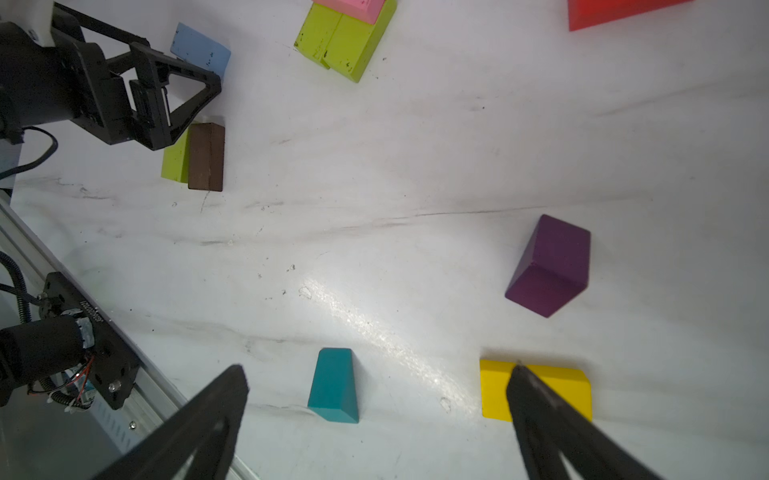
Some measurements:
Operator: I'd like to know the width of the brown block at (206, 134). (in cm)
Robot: 3.2
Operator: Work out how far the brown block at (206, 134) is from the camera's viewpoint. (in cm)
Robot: 25.5
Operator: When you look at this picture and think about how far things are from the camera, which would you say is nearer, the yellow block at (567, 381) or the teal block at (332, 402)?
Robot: yellow block
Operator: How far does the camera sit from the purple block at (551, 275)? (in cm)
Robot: 15.1
